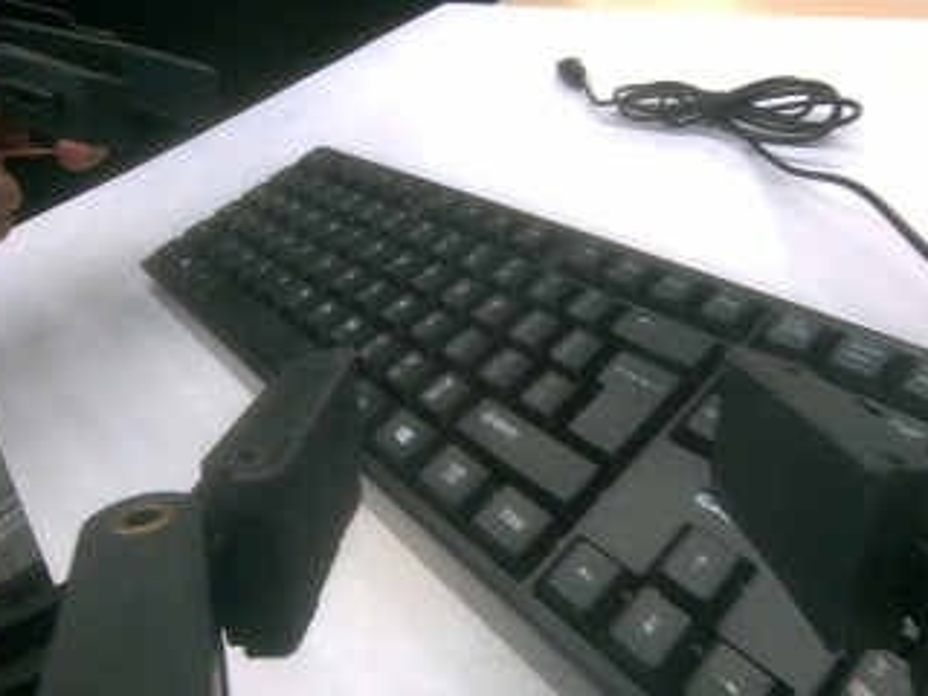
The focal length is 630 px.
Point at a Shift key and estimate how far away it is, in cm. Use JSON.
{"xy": [555, 474], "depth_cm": 17.3}
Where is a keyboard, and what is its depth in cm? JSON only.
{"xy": [543, 340], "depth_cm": 21.0}
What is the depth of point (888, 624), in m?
0.070
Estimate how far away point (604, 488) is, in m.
0.171
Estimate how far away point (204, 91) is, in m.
0.271
